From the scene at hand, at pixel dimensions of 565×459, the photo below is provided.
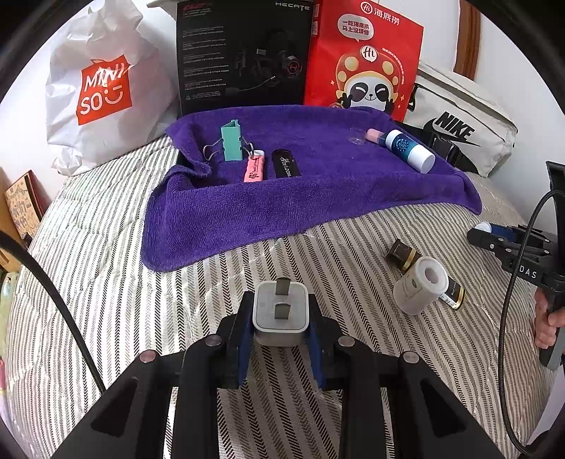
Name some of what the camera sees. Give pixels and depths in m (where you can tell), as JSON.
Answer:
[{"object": "black headset box", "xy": [244, 57]}, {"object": "black stick", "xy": [285, 162], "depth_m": 0.200}, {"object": "red panda-print bag", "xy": [363, 59]}, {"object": "white plastic bag", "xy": [102, 92]}]

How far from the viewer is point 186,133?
201mm

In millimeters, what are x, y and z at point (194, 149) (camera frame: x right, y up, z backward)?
(-81, 91, -181)

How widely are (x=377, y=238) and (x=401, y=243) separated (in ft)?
0.070

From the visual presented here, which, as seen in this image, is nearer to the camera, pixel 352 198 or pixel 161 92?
pixel 352 198

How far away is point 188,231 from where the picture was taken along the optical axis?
136 mm

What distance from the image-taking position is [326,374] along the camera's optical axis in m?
0.065

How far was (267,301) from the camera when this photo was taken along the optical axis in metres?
0.102

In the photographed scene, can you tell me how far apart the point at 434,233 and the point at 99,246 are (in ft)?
1.046

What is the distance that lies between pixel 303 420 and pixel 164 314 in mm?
101

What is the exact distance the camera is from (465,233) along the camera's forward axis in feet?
0.601

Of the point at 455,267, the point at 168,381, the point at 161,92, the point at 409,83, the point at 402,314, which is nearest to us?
the point at 168,381

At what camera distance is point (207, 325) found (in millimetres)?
116

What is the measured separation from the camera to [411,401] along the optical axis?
45 millimetres

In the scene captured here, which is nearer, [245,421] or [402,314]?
[245,421]

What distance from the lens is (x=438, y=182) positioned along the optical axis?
0.601 ft

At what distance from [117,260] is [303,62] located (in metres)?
0.372

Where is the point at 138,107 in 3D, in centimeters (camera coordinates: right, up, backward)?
(-19.1, 18.7, -20.2)
